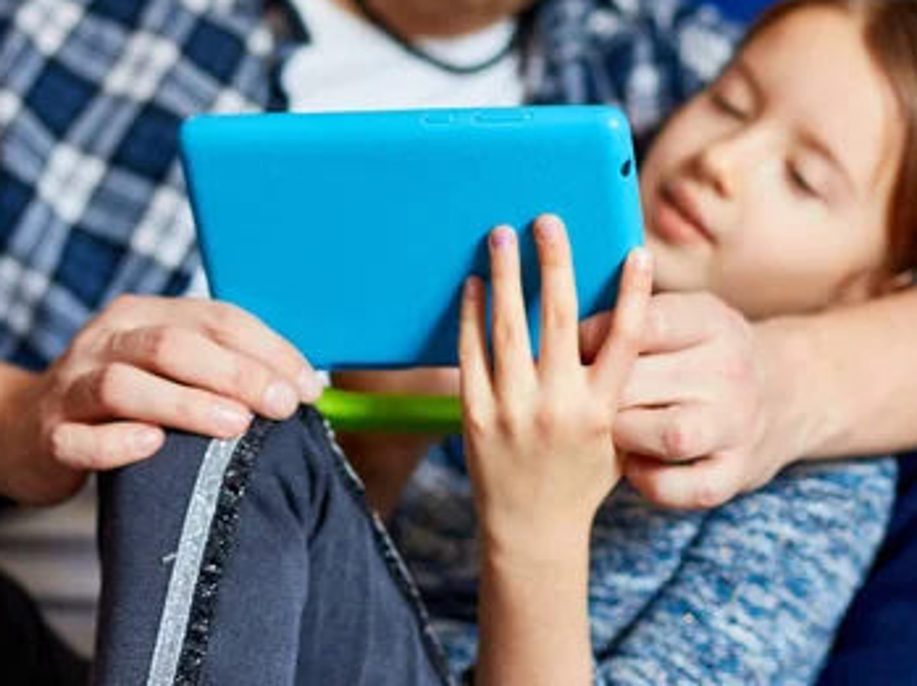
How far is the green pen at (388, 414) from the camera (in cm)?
99.0
